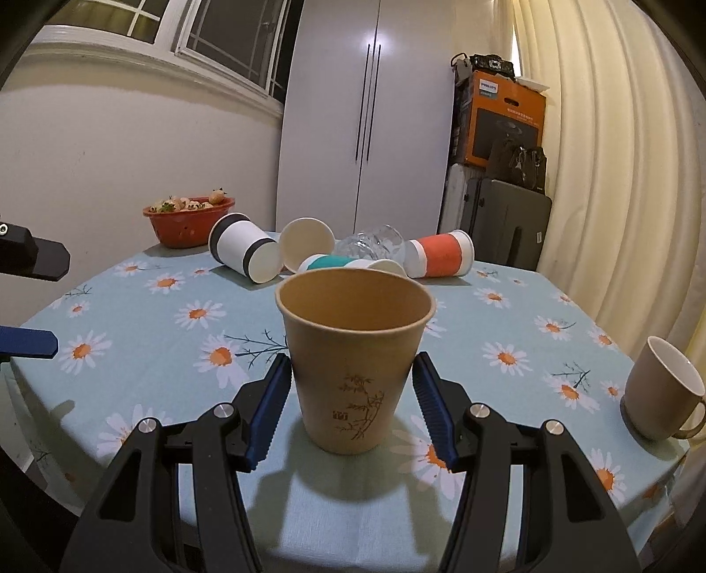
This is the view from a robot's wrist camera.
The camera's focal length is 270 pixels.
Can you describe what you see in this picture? A gripper is positioned around a paper cup on a table with a light blue daisy-patterned cloth, with more cups, a mug and a red basket on the table, and a tall wardrobe, a suitcase, stacked boxes and cream curtains behind it.
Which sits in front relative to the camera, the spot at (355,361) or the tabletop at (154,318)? The spot at (355,361).
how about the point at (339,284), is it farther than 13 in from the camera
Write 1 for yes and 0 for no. 0
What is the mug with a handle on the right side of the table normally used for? It is normally used for drinking hot beverages such as coffee or tea.
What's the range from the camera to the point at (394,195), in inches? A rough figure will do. About 60 in.
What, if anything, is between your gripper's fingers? A tan paper cup with a dark plant-like drawing on it is between my gripper's fingers.
